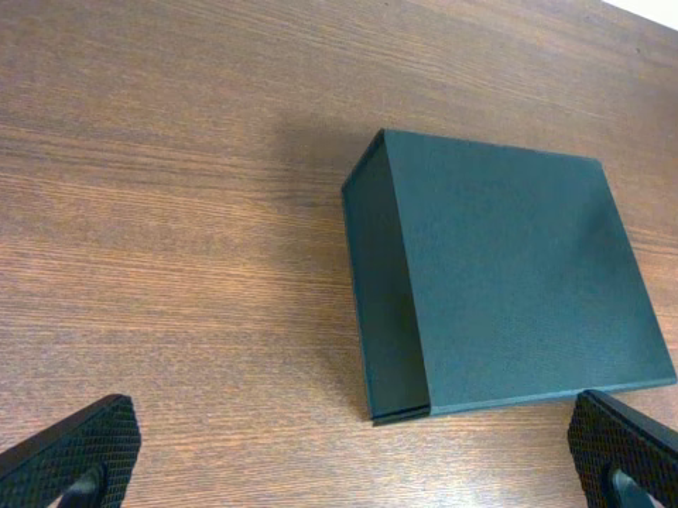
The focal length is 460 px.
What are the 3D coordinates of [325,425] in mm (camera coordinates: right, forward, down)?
(-9, 299, 112)

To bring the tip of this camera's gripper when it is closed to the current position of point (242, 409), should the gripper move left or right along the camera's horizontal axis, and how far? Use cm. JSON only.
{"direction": "left", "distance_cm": 6.3}

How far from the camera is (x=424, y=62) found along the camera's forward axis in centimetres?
47.1

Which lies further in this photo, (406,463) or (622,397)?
(622,397)

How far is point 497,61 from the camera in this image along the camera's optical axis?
1.703 feet

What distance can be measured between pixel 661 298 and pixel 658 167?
19.1cm

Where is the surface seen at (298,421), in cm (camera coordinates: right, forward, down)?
(-2.6, 29.4, 10.7)

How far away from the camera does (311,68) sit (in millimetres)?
413

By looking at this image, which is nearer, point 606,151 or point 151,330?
point 151,330

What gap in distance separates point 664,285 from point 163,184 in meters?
0.499

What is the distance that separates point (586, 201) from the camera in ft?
1.139

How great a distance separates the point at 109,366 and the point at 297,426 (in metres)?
0.118

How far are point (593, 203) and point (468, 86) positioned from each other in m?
0.202

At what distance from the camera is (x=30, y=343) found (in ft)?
0.856

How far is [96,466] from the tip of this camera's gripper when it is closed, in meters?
0.048

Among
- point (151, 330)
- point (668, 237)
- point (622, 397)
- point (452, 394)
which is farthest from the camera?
point (668, 237)

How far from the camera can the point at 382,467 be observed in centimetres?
30.1

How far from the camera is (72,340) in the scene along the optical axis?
0.881 ft

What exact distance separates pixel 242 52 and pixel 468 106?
23.1cm

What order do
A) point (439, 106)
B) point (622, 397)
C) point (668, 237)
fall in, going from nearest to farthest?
point (622, 397), point (439, 106), point (668, 237)

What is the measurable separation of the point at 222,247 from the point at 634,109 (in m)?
0.570

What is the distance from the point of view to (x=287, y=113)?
0.384 meters

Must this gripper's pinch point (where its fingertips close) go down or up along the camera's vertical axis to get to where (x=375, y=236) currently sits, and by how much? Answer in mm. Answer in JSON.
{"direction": "up", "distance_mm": 46}

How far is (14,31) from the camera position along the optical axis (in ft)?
1.080

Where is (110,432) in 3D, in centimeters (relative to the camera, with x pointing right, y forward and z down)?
(-4.3, 8.7, 3.3)

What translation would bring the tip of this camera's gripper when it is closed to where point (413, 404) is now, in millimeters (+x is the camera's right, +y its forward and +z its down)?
(39, 162, 51)

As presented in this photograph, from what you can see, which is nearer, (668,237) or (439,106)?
(439,106)
